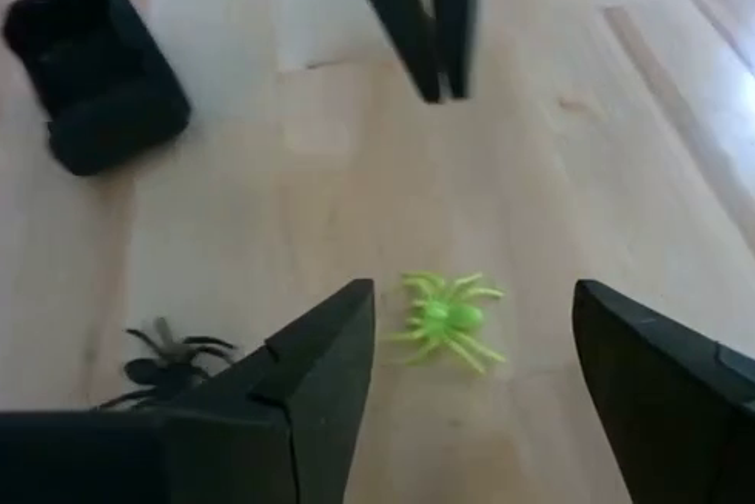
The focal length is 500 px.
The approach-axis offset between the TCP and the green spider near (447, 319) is two centimetres.
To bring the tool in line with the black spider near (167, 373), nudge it left.
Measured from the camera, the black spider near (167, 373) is twelve centimetres away.
